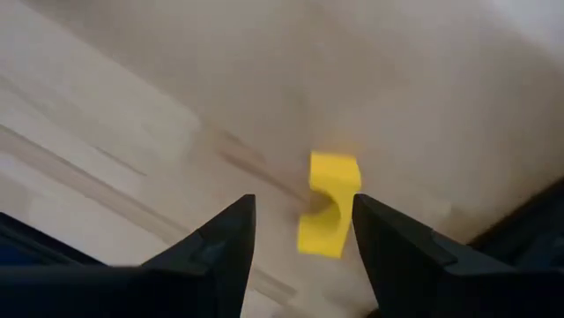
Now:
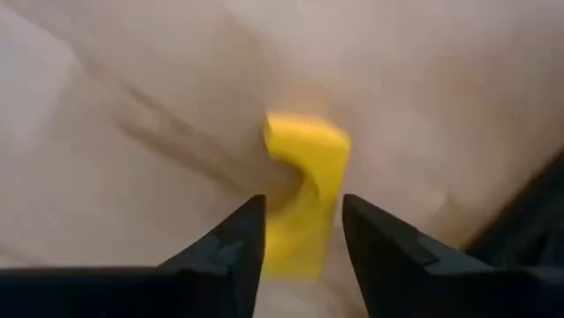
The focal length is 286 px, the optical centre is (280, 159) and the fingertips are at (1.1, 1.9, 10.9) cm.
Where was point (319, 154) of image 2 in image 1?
[339, 190]
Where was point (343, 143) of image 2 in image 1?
[357, 181]
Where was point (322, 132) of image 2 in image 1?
[345, 171]
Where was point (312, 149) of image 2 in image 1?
[337, 184]
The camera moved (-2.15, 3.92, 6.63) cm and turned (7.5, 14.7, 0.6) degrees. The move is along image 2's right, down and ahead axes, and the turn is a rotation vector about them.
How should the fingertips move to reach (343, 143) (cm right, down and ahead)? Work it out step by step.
In image 1: (357, 181)
Lens distortion: small
With the camera's turn undone = (357, 181) rotated by (-7.5, -14.7, -0.6) degrees = (283, 218)
Shift in y = 218 - 143 = 75 px
Pixels from centre = 218 - 159 = 59 px
Depth = (focal length · move down - pixels from centre · move ahead) / shift = (286 · 3.92 - 59 · 6.63) / 75 = (1121.12 - 391.17) / 75 = 729.95 / 75 = 9.7 cm
Right of the camera = (x - centre x) · depth / focal length = (343 - 280) · 9.7 / 286 = 2.1 cm
Down from the camera = (y - centre y) · depth / focal length = (143 - 159) · 9.7 / 286 = -0.5 cm
From the fingertips = (right, down, depth) - fingertips = (2.1, -0.5, 9.7) - (1.1, 1.9, 10.9) = (1.0, -2.4, -1.2) cm
Is that point where the fingertips would close? no
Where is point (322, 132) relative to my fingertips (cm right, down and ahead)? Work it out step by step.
In image 1: (345, 171)
Lens distortion: small
With the camera's turn undone = (345, 171) rotated by (-7.5, -14.7, -0.6) degrees = (271, 208)
Shift in y = 208 - 132 = 76 px
Pixels from centre = 208 - 159 = 49 px
Depth = (focal length · move down - pixels from centre · move ahead) / shift = (286 · 3.92 - 49 · 6.63) / 76 = (1121.12 - 324.87) / 76 = 796.25 / 76 = 10.5 cm
Right of the camera = (x - centre x) · depth / focal length = (322 - 280) · 10.5 / 286 = 1.5 cm
Down from the camera = (y - centre y) · depth / focal length = (132 - 159) · 10.5 / 286 = -1.0 cm
From the fingertips = (right, down, depth) - fingertips = (1.5, -1.0, 10.5) - (1.1, 1.9, 10.9) = (0.4, -2.9, -0.4) cm
Is that point where the fingertips would close? no
